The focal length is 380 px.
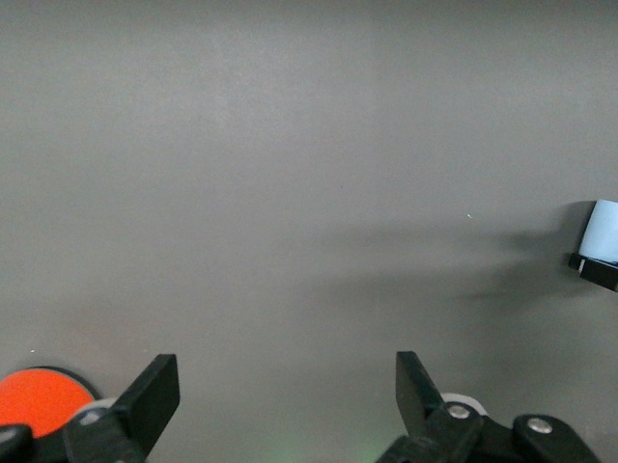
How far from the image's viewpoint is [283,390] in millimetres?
619

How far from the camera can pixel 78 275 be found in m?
0.573

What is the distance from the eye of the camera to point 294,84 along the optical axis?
1.665 ft

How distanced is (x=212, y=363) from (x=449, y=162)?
0.480 m

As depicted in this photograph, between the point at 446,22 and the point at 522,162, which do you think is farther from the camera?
the point at 522,162

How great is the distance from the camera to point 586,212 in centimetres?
54.8

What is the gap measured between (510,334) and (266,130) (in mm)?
493

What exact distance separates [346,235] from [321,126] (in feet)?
0.528

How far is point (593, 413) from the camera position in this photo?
62.7 cm

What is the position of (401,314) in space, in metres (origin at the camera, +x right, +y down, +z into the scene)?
(0.140, 0.124, 0.587)

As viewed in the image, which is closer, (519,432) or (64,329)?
(519,432)

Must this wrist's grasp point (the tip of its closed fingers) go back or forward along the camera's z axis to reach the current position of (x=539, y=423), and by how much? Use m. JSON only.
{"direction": "back", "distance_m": 0.069}

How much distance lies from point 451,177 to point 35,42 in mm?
597

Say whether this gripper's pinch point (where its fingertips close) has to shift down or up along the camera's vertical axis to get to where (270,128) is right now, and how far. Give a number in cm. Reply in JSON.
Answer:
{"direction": "up", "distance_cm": 21.1}

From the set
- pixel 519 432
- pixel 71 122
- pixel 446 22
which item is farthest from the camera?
pixel 71 122

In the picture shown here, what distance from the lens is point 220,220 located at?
552 mm

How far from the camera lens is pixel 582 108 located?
1.685ft

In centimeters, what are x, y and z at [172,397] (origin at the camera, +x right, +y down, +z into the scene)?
(-5.5, 6.4, 14.7)

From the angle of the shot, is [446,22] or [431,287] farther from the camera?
[431,287]

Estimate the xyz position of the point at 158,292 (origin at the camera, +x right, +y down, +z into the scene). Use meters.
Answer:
(-0.238, 0.089, 0.580)

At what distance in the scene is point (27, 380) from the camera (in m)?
0.593

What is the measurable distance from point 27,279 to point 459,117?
68.8cm

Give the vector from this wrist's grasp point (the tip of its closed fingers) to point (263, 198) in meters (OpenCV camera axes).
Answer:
(-0.061, -0.117, 0.380)

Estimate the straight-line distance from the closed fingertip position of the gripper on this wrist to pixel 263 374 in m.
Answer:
0.483

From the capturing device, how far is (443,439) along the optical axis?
9.4cm

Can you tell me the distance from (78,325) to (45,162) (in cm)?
25.6

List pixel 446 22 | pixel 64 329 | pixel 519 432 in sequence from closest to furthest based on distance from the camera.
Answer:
pixel 519 432 → pixel 446 22 → pixel 64 329
